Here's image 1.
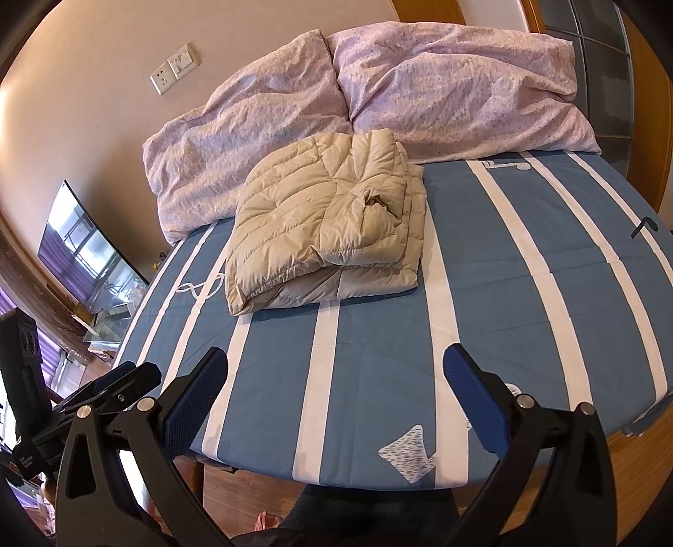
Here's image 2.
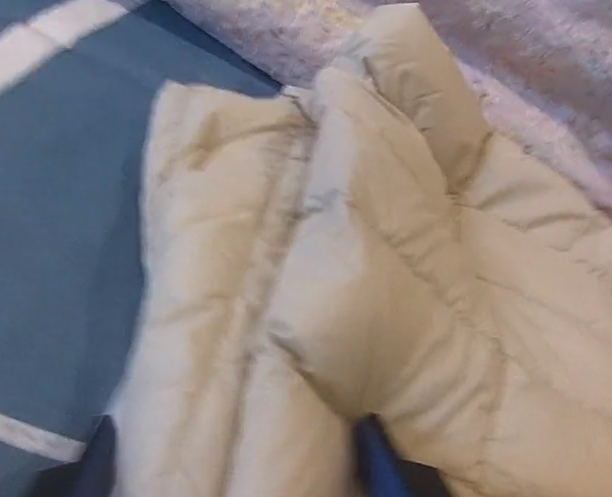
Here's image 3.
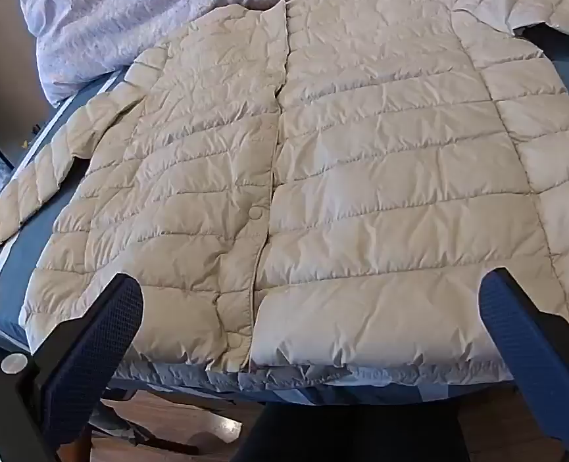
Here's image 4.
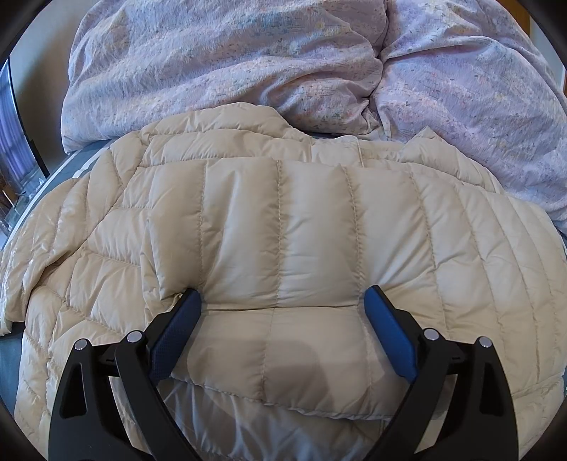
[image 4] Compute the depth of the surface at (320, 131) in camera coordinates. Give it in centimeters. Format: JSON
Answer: {"estimate_cm": 23.8}
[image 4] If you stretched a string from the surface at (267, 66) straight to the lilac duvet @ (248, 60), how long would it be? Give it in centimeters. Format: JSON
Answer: {"estimate_cm": 3.0}
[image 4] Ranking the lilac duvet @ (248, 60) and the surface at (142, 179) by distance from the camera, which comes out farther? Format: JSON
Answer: {"estimate": "lilac duvet @ (248, 60)"}
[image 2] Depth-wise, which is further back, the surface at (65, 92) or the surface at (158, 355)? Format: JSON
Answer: {"estimate": "surface at (65, 92)"}
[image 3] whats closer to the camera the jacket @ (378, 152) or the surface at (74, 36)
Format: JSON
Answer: {"estimate": "jacket @ (378, 152)"}
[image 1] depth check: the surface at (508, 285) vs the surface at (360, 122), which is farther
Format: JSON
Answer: {"estimate": "surface at (360, 122)"}
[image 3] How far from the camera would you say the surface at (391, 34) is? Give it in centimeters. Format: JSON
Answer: {"estimate_cm": 39.1}
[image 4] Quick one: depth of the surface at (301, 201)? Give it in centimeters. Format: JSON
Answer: {"estimate_cm": 12.2}
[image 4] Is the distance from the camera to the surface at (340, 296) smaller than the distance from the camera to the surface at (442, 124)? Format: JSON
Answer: {"estimate": true}
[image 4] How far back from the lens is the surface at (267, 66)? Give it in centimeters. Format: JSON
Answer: {"estimate_cm": 19.3}
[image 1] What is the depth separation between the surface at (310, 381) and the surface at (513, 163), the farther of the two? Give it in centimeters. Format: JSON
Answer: {"estimate_cm": 12.5}
